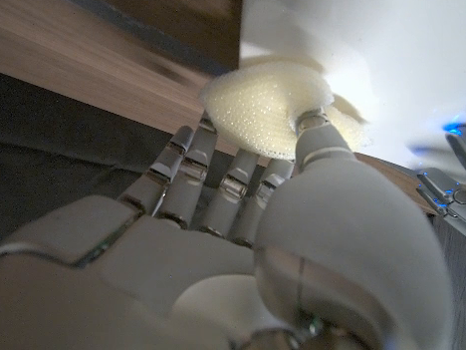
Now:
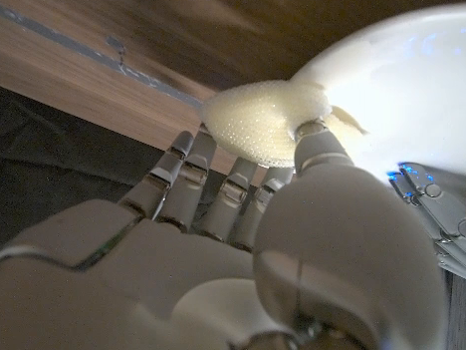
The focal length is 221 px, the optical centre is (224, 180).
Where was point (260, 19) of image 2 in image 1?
out of view
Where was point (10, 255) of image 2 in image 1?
on the gripper
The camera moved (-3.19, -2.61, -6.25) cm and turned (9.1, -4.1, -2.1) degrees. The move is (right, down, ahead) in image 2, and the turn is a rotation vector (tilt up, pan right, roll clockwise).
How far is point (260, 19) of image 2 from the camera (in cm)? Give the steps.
In image 1: out of view, so can't triangulate
Estimated depth: about 8.0 cm
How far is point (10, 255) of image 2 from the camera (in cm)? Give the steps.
In image 1: it moves with the camera, so can't triangulate
Estimated depth: about 5.5 cm
